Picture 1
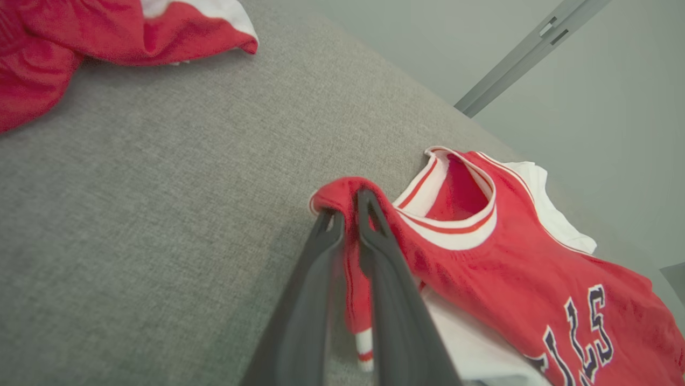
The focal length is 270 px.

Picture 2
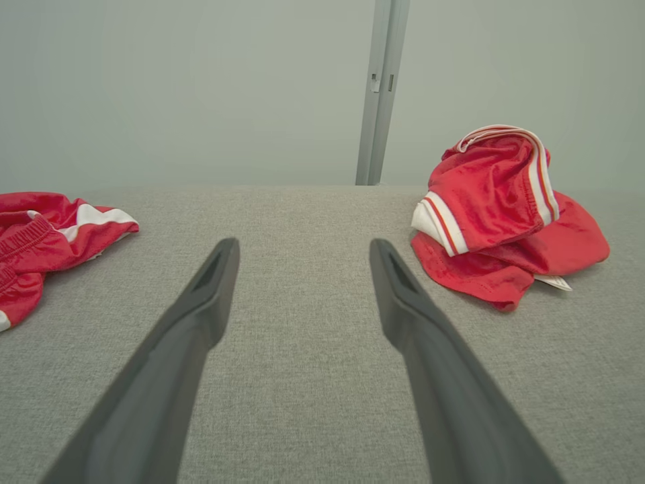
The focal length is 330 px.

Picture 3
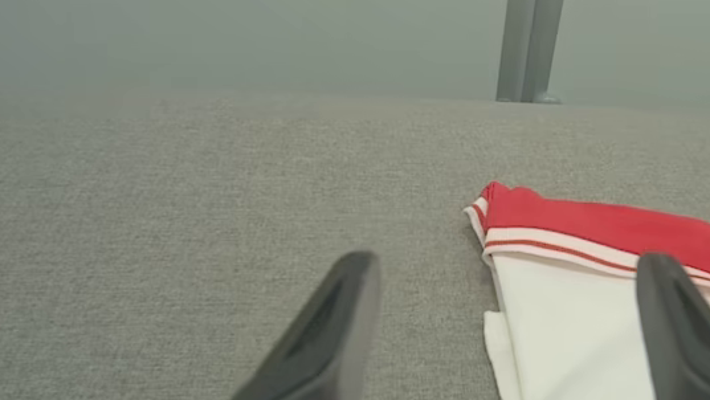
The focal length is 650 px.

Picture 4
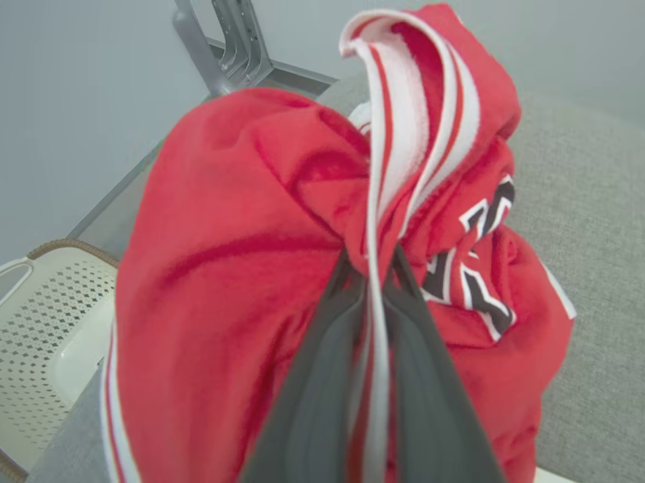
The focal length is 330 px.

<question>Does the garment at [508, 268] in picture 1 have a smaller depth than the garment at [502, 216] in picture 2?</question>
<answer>yes</answer>
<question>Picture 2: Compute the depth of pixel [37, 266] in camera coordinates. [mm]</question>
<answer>258mm</answer>
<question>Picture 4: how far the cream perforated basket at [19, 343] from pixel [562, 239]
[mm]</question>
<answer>709mm</answer>
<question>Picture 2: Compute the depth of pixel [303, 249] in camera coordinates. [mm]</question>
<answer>342mm</answer>
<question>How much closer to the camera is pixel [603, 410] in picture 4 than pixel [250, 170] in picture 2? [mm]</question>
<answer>650mm</answer>
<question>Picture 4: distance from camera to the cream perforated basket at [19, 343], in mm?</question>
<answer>528mm</answer>
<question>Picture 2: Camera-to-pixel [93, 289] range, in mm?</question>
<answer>272mm</answer>
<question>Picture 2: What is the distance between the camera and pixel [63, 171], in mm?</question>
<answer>732mm</answer>
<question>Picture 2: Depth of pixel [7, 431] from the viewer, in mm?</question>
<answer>176mm</answer>
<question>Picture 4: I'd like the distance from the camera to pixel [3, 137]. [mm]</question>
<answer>452mm</answer>
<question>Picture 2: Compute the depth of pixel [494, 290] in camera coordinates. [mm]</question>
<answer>290mm</answer>
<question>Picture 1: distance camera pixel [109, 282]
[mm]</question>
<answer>97mm</answer>
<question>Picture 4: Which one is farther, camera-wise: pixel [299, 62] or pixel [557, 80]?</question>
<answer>pixel [299, 62]</answer>
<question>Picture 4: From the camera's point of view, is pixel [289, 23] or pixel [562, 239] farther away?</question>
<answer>pixel [289, 23]</answer>
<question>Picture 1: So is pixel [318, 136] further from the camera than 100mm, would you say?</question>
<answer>yes</answer>
